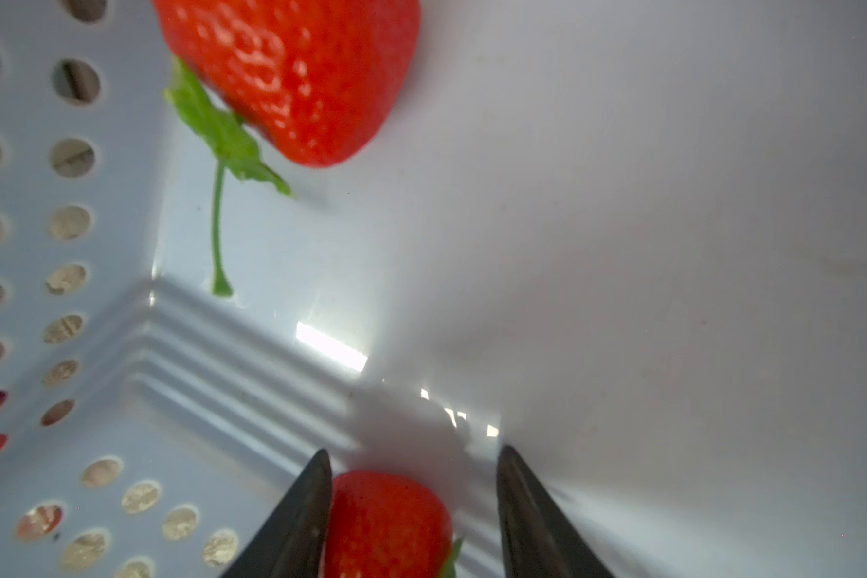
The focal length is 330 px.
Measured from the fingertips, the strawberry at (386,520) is 15 mm away.
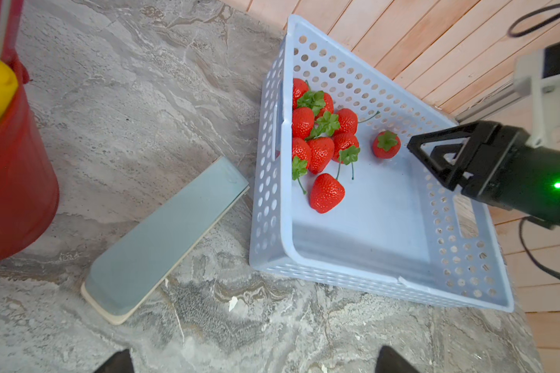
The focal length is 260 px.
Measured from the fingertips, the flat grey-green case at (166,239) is 96 mm away.
